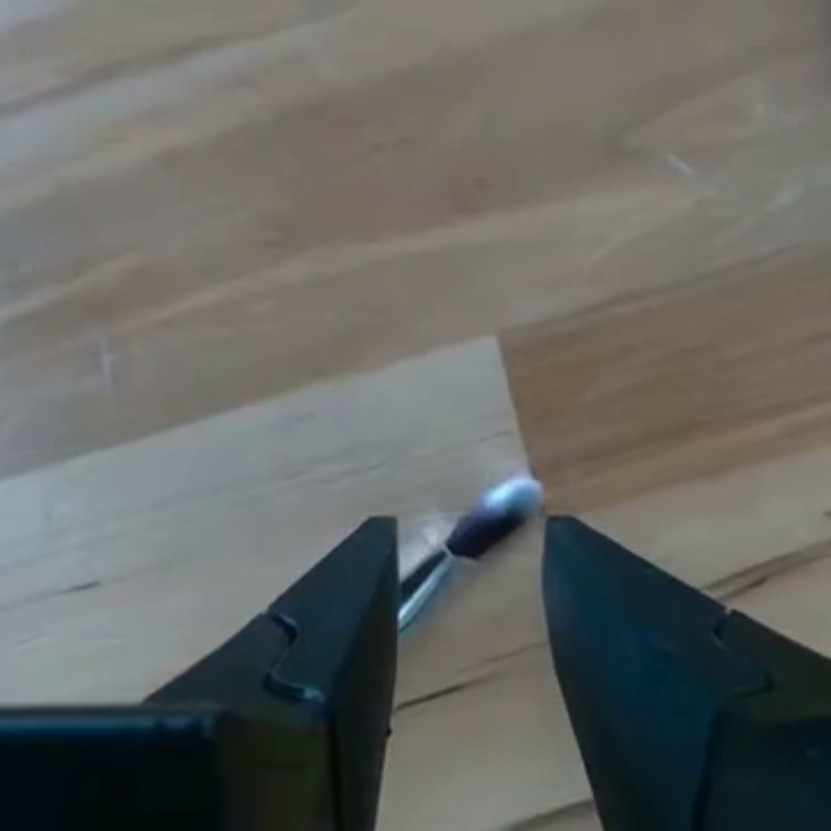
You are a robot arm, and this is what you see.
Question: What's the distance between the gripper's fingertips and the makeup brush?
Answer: The makeup brush lies roughly 1 centimeter from the fingertips.

